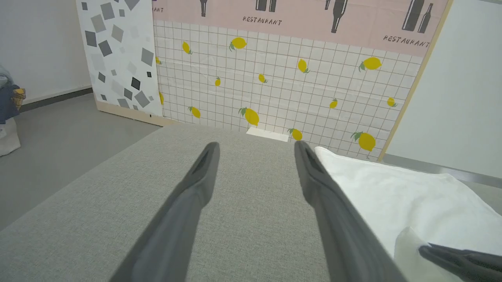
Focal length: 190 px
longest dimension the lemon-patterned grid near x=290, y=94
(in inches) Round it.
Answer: Roughly 49 inches at its longest.
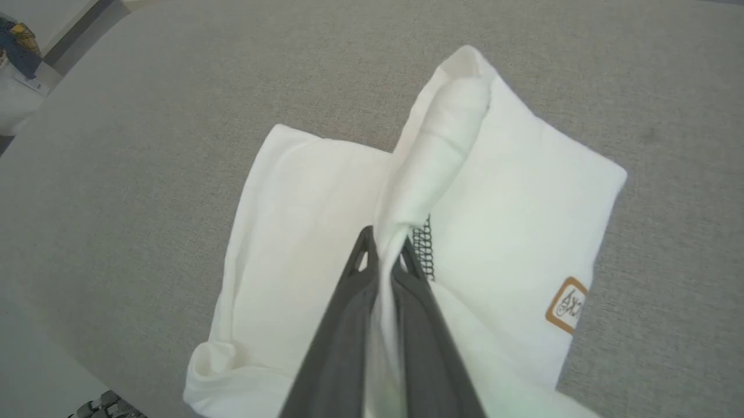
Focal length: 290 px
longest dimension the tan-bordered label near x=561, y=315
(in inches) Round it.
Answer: Roughly 1 inch at its longest.
